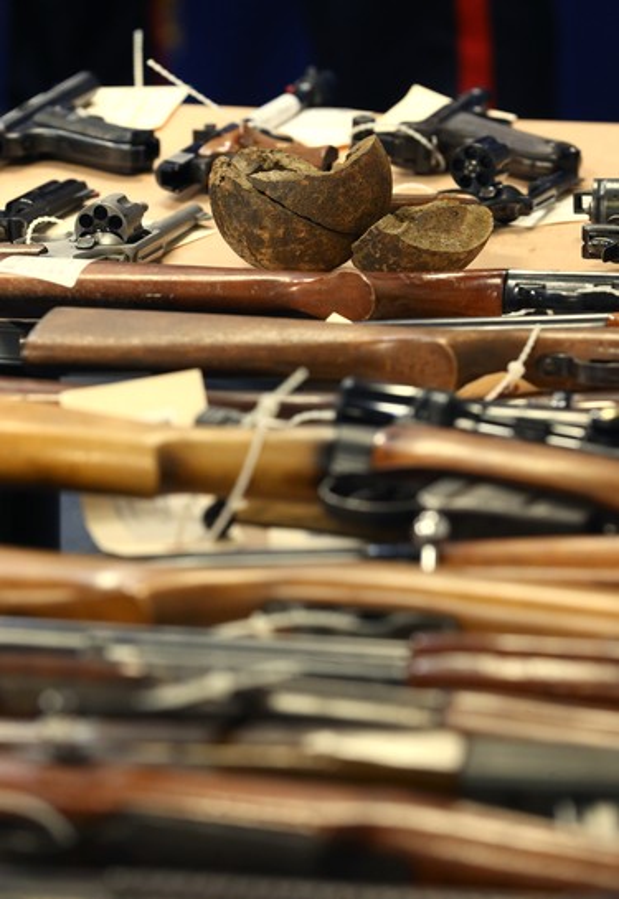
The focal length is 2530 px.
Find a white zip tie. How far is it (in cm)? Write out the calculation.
Location: (255, 447)
Edges: (212, 540), (297, 368)
Span in the image = sqrt((297 - 212)^2 + (540 - 368)^2) = 192 px
Actual span ≈ 10.0 cm
Depth = focal length * actual span / span in the image = 2530 * 10.0 / 192 = 131.8 cm
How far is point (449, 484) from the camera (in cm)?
127.5
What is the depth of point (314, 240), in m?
1.773
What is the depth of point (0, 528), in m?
1.382
